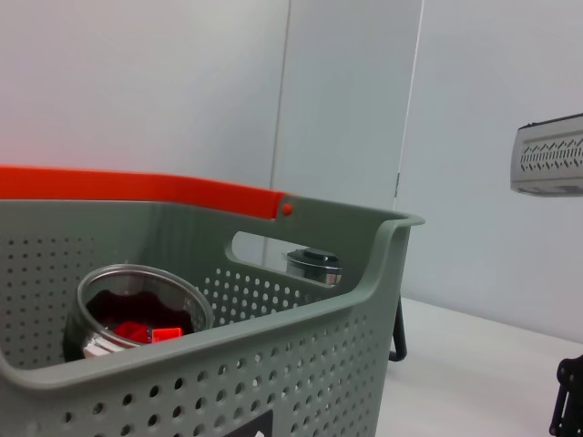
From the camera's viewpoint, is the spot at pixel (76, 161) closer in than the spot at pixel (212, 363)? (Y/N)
N
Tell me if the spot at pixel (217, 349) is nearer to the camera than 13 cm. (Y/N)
N
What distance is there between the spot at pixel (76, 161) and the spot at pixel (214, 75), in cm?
17.3 cm
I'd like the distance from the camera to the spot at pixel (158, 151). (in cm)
50.4 cm
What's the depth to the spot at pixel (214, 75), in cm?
54.5 cm
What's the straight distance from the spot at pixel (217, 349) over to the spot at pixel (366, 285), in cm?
10.7 cm
